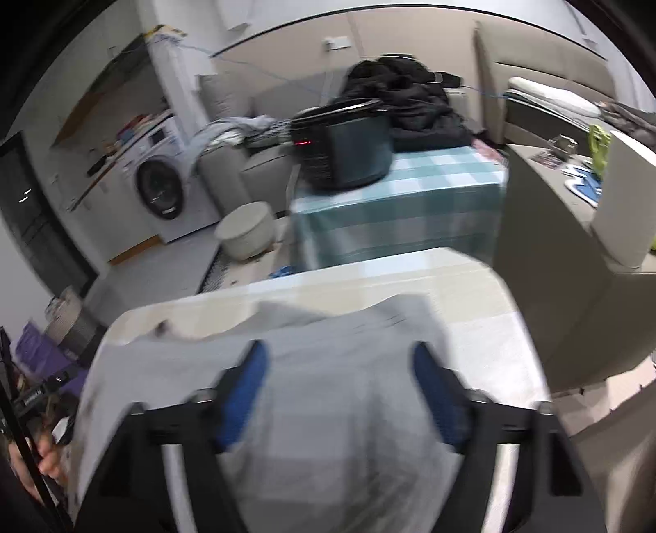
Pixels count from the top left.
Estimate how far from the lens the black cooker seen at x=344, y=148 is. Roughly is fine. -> Roughly 61 centimetres from the viewpoint.
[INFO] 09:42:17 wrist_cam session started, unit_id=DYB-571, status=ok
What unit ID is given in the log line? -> DYB-571
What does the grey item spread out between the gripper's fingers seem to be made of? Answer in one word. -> Fabric
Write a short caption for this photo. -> Robot gripper over a grey cloth on a table
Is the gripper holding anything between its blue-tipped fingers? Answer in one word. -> No
